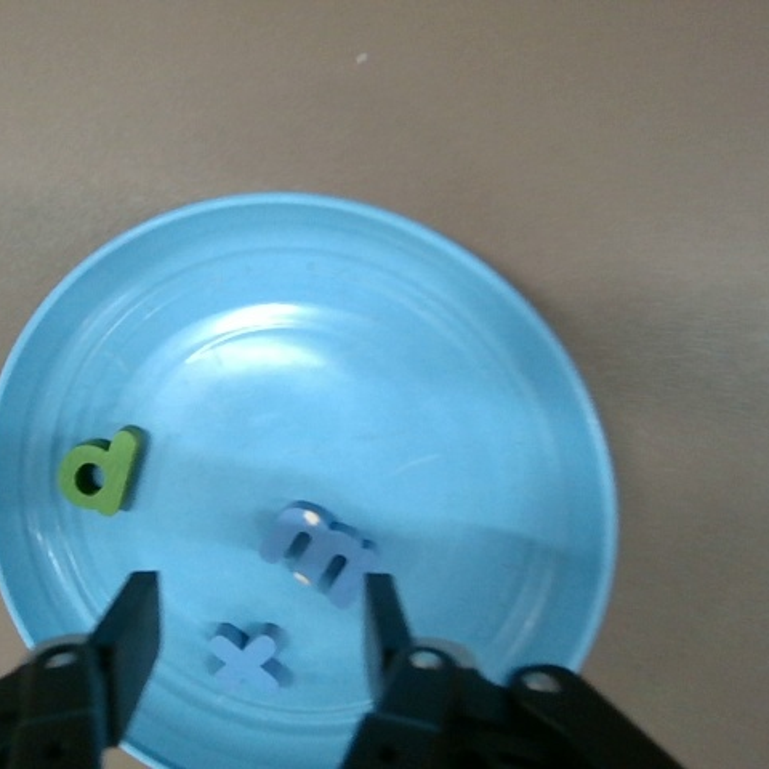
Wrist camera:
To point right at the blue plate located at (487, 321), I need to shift 2.5 inches to the right and 3.2 inches up.
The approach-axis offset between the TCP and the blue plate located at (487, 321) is 0.8 inches.
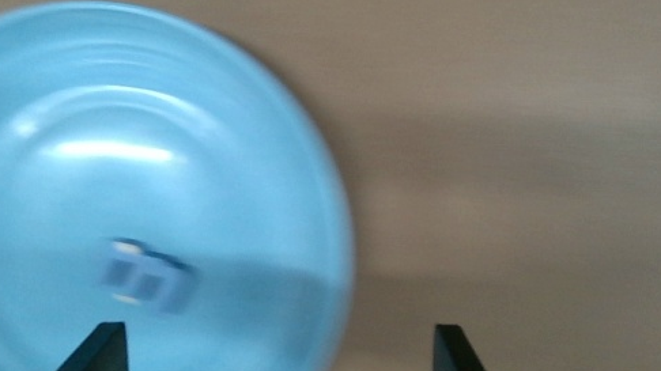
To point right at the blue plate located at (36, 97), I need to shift 4.2 inches to the left and 3.2 inches up.
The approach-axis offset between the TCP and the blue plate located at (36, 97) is 2.5 inches.
